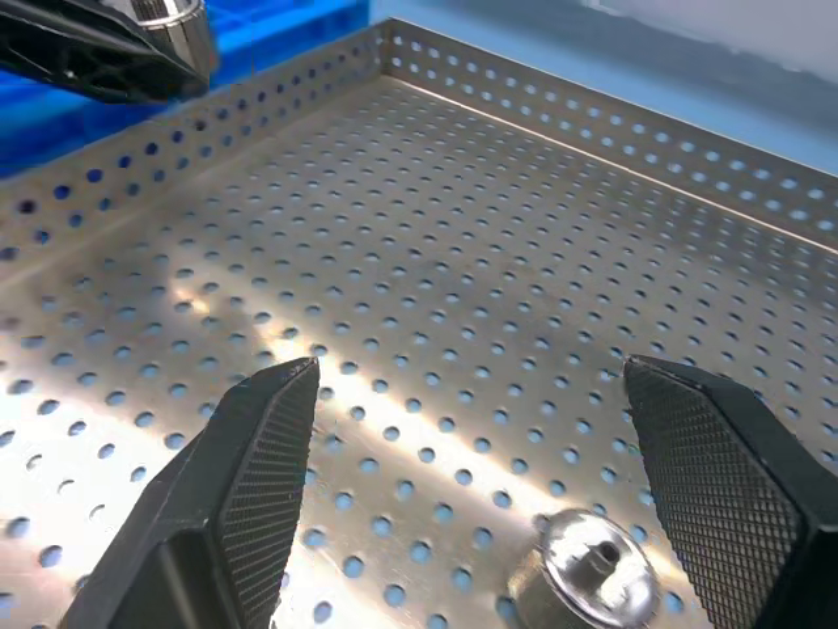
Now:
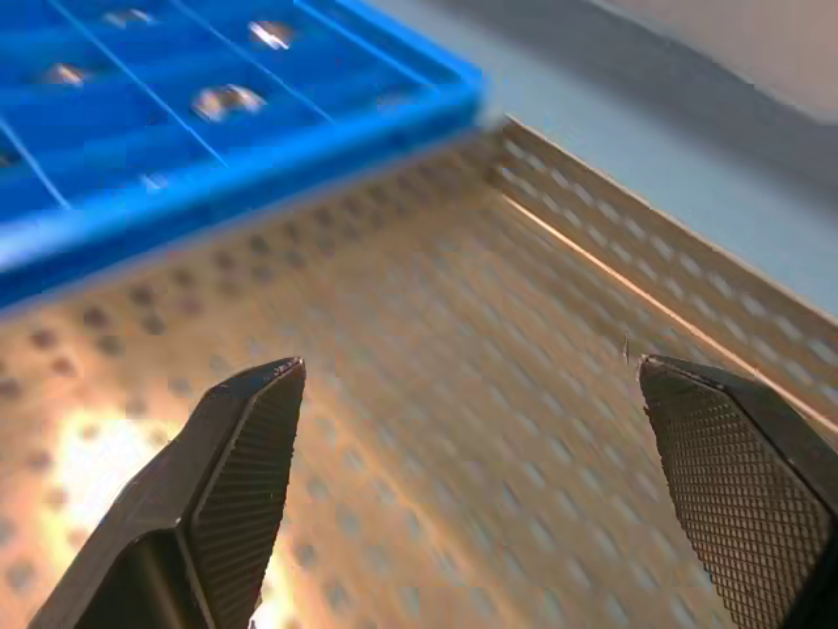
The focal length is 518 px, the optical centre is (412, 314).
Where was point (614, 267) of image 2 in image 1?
[482, 107]
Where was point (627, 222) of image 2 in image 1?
[482, 69]
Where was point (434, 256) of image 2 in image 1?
[357, 117]
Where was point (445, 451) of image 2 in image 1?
[398, 209]
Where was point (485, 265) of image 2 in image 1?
[394, 118]
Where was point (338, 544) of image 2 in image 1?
[347, 256]
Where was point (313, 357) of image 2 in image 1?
[295, 178]
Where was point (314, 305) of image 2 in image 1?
[284, 153]
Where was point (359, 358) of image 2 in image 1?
[326, 174]
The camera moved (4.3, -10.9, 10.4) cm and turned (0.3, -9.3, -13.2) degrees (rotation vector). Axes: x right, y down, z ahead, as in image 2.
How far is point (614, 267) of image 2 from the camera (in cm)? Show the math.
In image 1: (482, 107)
Lens distortion: small
Without the rotation = (482, 107) rotated by (-0.3, 9.3, 13.2) degrees = (617, 133)
Parallax in y = 133 - 267 = -134 px
Pixels from centre = 133 - 314 = -181 px
Depth = (focal length * move down - pixels from centre * move ahead) / parallax = (518 * (-10.9) - (-181) * 10.4) / (-134) = (-5646.2 - (-1882.4)) / (-134) = -3763.8 / (-134) = 28.1 cm
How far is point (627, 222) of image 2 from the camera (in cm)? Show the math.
In image 1: (482, 69)
Lens distortion: small
Without the rotation = (482, 69) rotated by (-0.3, 9.3, 13.2) degrees = (627, 95)
Parallax in y = 95 - 222 = -127 px
Pixels from centre = 95 - 314 = -219 px
Depth = (focal length * move down - pixels from centre * move ahead) / parallax = (518 * (-10.9) - (-219) * 10.4) / (-127) = (-5646.2 - (-2277.6)) / (-127) = -3368.6 / (-127) = 26.5 cm
